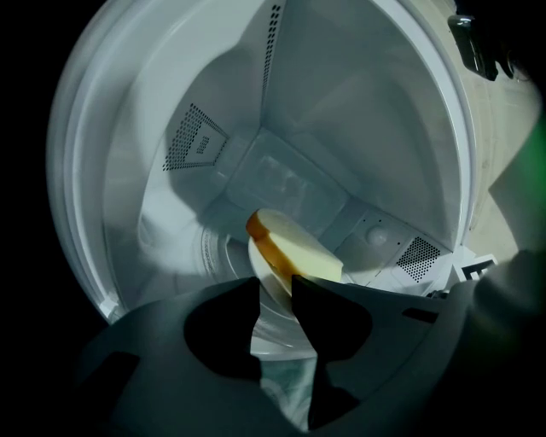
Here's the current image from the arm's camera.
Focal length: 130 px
In camera coordinates, the spot at (233,166) has a depth of 9.5 inches.
Measured from the camera, the spot at (366,200) is 9.8 inches away.
Along the camera's viewing axis, the spot at (188,195) is 5.3 inches out.
Along the camera's viewing axis, the spot at (242,167) is 10.1 inches out.
distance from the spot at (206,177) to the spot at (366,200) is roughly 12.5 inches
